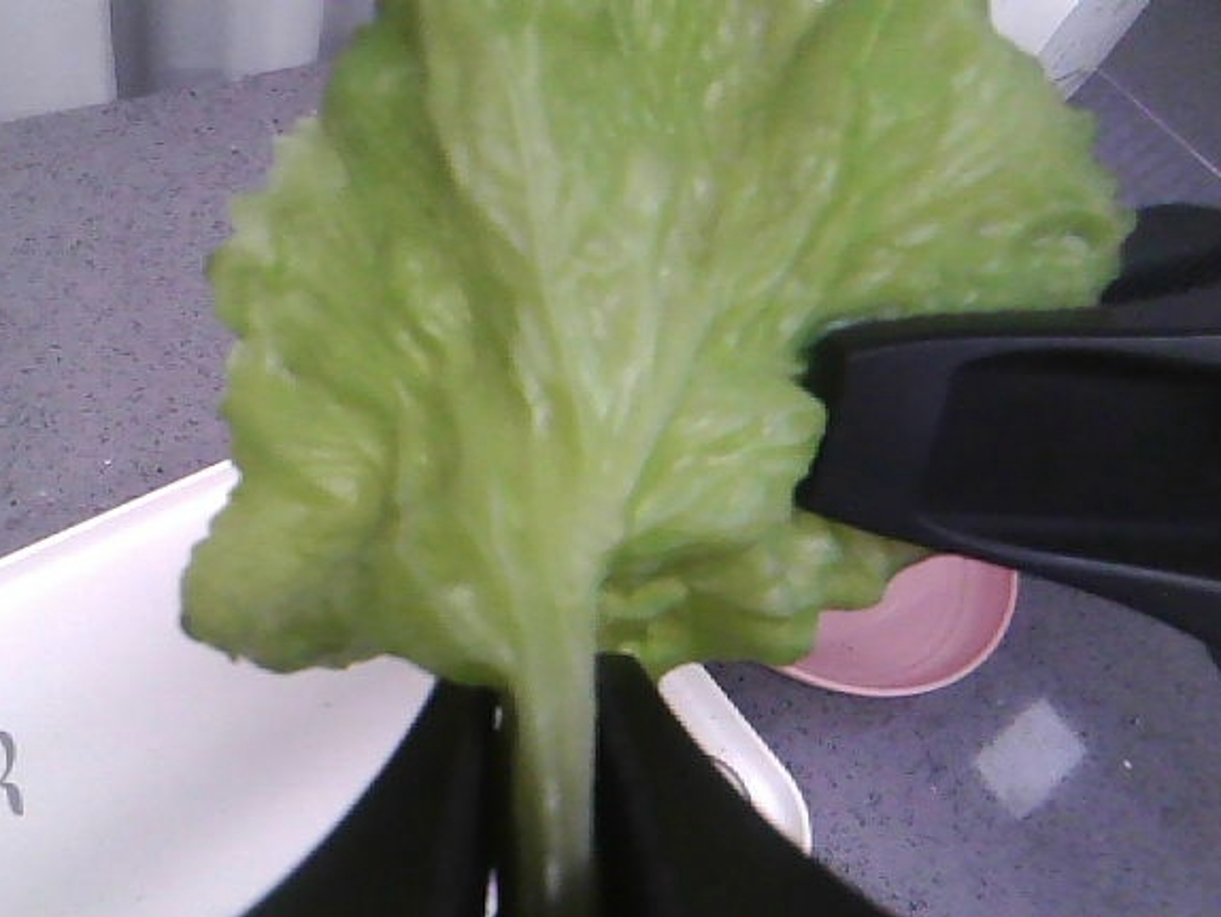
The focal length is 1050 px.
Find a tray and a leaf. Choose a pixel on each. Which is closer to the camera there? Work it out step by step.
Tray: pixel (111, 854), depth: about 34.8 cm
Leaf: pixel (598, 320), depth: about 10.6 cm
Depths: 10.6 < 34.8
Answer: leaf
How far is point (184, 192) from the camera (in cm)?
51.8
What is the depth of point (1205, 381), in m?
0.13
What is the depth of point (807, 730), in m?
0.44
